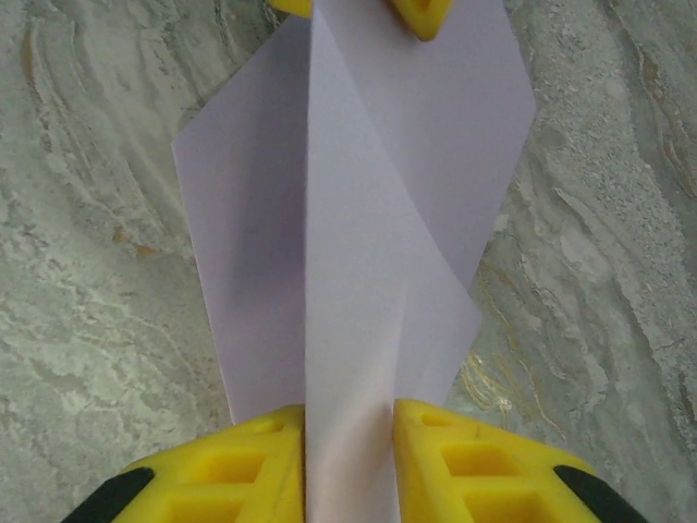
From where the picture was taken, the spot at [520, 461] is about 6.5 cm away.
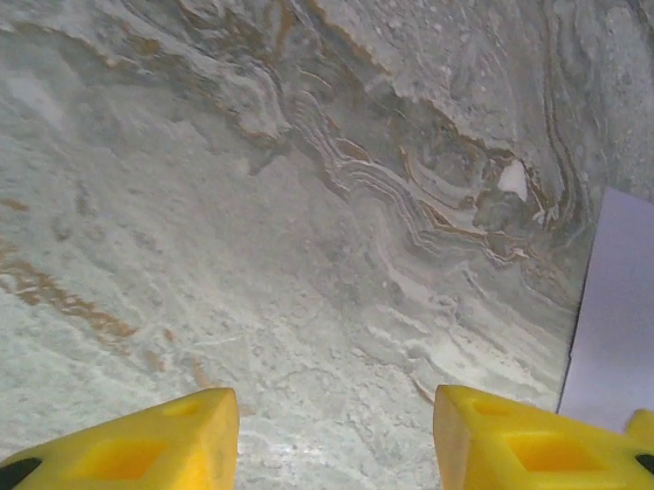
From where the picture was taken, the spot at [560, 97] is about 23.7 cm away.
